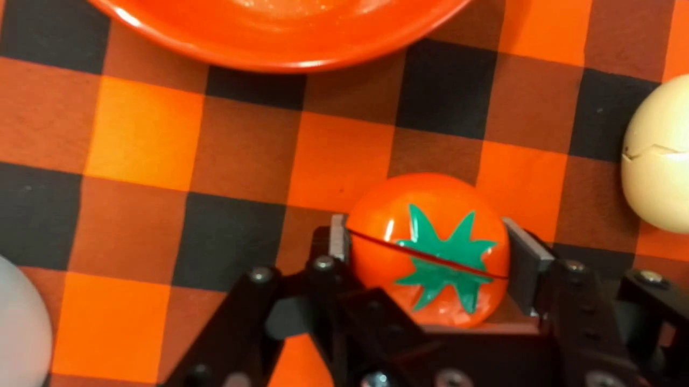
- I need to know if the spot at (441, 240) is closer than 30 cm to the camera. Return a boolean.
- true
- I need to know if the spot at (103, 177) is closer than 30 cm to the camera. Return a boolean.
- true
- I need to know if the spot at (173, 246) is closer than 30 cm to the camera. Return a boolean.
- true
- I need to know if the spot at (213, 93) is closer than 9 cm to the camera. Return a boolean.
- false
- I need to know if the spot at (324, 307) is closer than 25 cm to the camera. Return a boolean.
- true
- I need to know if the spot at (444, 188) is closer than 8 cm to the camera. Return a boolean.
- false
